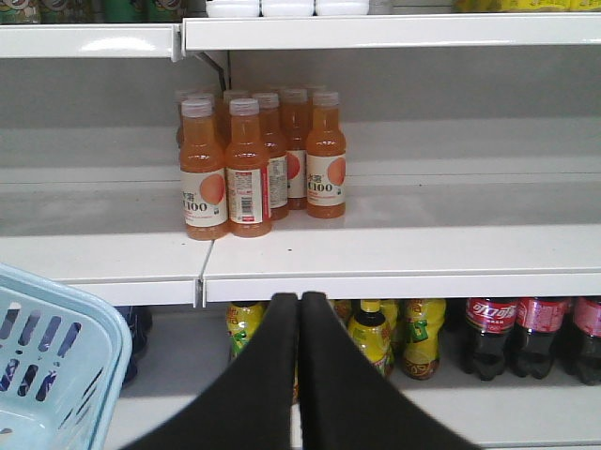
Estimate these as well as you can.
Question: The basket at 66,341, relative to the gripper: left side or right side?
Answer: left

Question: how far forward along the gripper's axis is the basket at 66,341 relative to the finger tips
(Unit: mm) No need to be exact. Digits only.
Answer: 227

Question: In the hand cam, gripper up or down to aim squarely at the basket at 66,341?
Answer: down

